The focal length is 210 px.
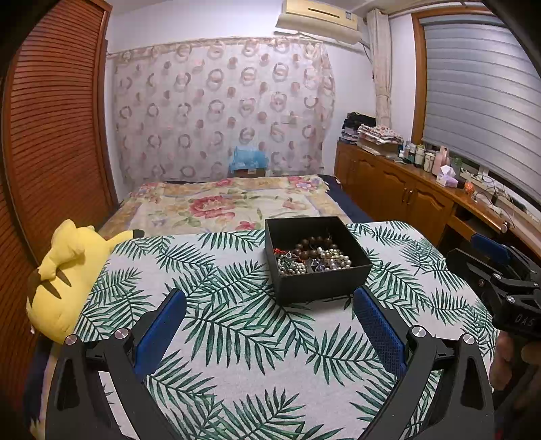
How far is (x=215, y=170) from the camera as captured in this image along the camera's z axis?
204.0 cm

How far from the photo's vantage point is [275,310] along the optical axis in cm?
25.5

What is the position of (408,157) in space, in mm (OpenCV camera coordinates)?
(1211, -639, 1455)

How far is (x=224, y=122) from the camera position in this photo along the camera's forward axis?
71.17 inches

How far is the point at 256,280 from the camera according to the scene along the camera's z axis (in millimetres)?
299

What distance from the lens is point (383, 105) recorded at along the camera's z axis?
1595mm

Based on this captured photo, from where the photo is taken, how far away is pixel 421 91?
1.19 m

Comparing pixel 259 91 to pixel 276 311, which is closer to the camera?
pixel 276 311

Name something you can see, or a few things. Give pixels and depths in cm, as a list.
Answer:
- tangled jewelry (311, 259): 31.0 cm
- palm-print worktop (236, 338): 21.8 cm

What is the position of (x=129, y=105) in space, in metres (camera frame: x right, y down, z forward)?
(-1.409, -1.250, 1.436)

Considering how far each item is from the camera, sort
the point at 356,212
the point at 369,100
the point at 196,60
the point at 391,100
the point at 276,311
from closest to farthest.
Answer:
the point at 276,311 < the point at 356,212 < the point at 196,60 < the point at 391,100 < the point at 369,100

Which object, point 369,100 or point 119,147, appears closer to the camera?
point 119,147

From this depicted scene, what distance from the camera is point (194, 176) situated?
79.33 inches

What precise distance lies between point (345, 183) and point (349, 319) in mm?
2093

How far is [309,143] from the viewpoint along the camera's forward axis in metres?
2.04

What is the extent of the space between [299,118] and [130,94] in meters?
1.79

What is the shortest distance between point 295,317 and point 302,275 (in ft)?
0.20

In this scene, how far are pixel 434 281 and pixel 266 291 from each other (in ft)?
1.01
